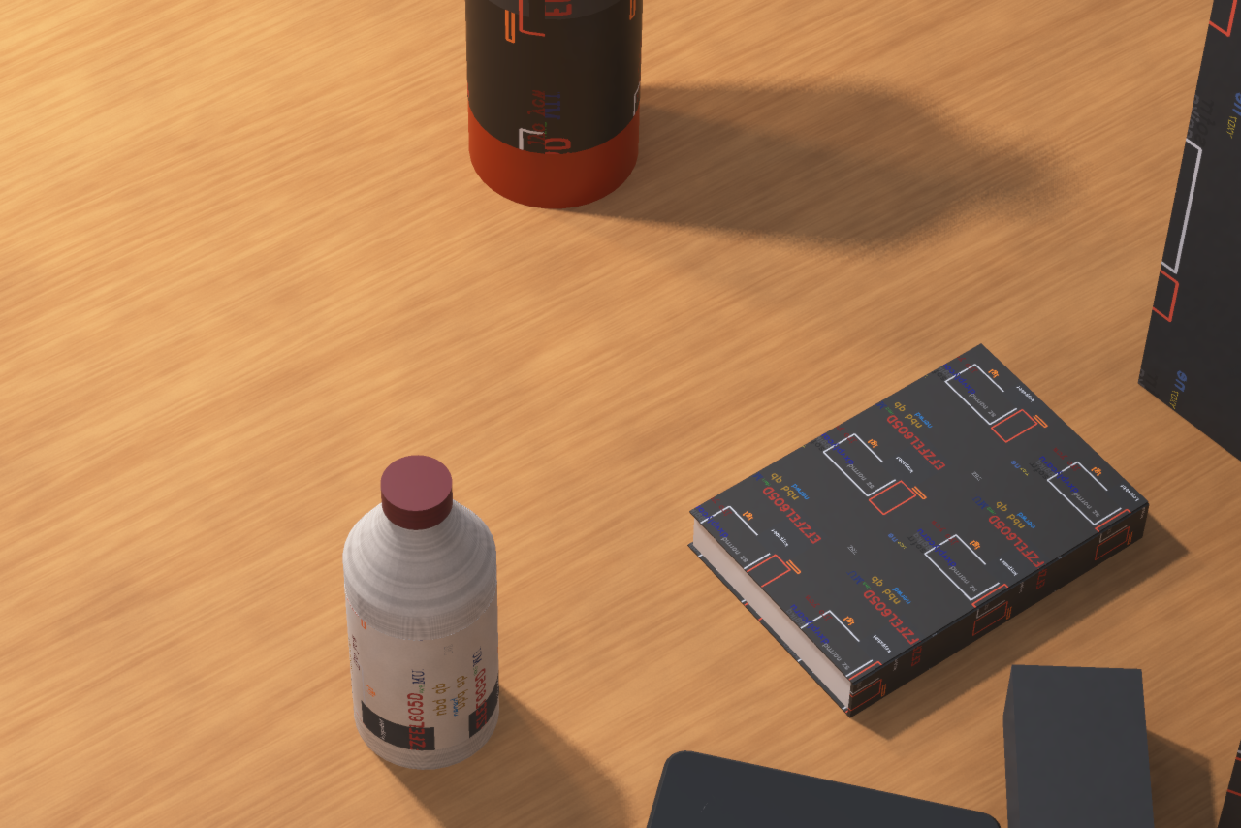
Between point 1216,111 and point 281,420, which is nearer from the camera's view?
point 1216,111

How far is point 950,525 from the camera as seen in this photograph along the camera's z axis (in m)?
1.63

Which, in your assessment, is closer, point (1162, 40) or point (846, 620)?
point (846, 620)

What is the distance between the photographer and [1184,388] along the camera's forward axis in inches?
66.77

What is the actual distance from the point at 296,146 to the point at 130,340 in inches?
6.03

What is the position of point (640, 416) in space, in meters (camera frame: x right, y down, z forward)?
(0.010, 0.001, 1.706)

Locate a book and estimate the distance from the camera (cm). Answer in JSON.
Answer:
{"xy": [916, 527], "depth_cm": 163.1}

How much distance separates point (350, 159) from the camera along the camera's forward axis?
5.951ft

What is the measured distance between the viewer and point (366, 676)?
153.4 cm

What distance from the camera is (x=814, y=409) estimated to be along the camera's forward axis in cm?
171.0

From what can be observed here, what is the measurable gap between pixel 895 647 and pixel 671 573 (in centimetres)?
12.0

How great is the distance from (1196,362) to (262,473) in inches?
17.69

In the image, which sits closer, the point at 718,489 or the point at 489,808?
the point at 489,808

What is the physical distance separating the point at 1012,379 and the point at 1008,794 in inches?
8.98

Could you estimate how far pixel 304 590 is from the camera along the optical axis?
163.4cm

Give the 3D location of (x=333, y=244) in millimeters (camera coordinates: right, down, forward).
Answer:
(-145, -85, 1775)

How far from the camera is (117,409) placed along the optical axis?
1703 millimetres

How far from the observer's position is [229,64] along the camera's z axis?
1.86m
